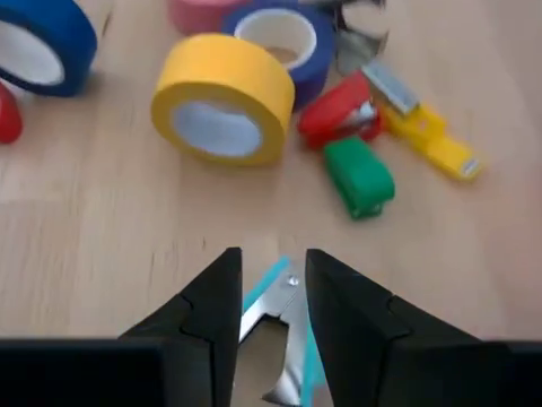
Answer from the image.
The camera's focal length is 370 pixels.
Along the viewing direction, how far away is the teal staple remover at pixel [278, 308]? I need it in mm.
159 millimetres

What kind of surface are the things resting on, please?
They are resting on a light wooden surface.

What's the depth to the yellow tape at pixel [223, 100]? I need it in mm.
140 millimetres

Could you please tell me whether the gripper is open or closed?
It is open.

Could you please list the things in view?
There are several rolls of colored tape, a few small red, green and yellow stationery items, and some metal staple removers, one with teal parts.

